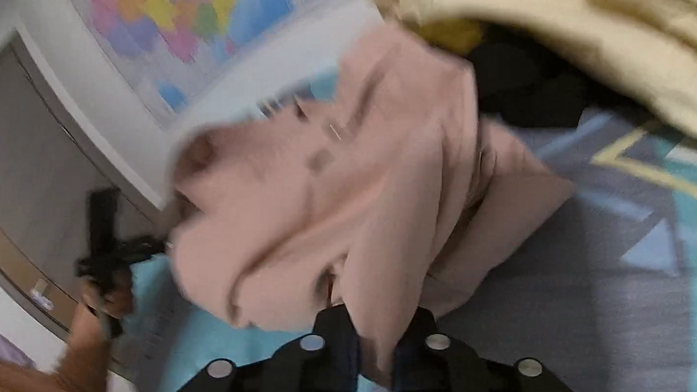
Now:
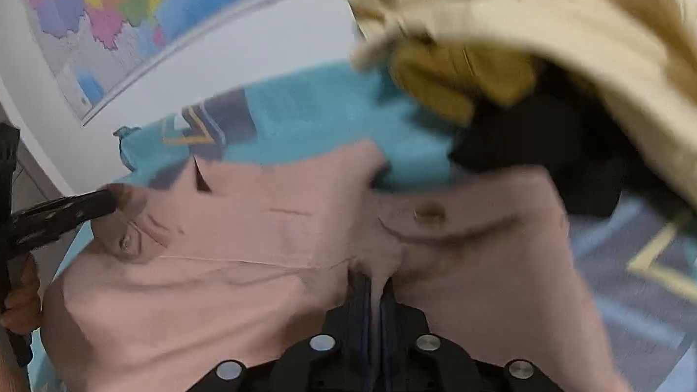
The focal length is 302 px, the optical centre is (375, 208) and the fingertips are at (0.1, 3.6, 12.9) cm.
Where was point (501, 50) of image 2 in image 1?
[449, 21]
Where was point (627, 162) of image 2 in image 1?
[581, 80]
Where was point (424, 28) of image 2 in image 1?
[413, 14]
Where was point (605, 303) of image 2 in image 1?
[568, 186]
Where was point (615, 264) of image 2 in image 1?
[578, 159]
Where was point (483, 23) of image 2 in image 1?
[442, 3]
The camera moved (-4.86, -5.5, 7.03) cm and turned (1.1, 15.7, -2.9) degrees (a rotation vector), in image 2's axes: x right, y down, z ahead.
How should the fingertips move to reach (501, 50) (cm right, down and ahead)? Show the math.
Match in image 1: (449, 21)
Lens distortion: large, but it has little effect on this depth
Corrected for the turn = (449, 21) rotated by (-1.1, -15.7, 2.9) degrees = (373, 36)
Shift in x = 373 - 501 = -128 px
Pixels from centre = 373 - 375 = -2 px
Depth = (focal length × move right - pixels from centre × move ahead) / shift = (302 × (-4.86) - (-2) × 7.03) / (-128) = (-1467.72 - (-14.06)) / (-128) = -1453.66 / (-128) = 11.4 cm
Right of the camera ≈ 5.7 cm
Down from the camera ≈ -7.1 cm
From the fingertips = (right, down, depth) - fingertips = (5.7, -7.1, 11.4) - (0.1, 3.6, 12.9) = (5.6, -10.7, -1.5) cm
Would closing now pinch that exact spot? no
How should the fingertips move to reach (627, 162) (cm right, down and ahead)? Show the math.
Match in image 1: (581, 80)
Lens distortion: too large to triangulate
Estimated depth ≈ 12.8 cm
Right of the camera ≈ 14.7 cm
Down from the camera ≈ -2.7 cm
From the fingertips = (right, down, depth) - fingertips = (14.7, -2.7, 12.8) - (0.1, 3.6, 12.9) = (14.6, -6.3, -0.1) cm
Would closing now pinch that exact spot? no
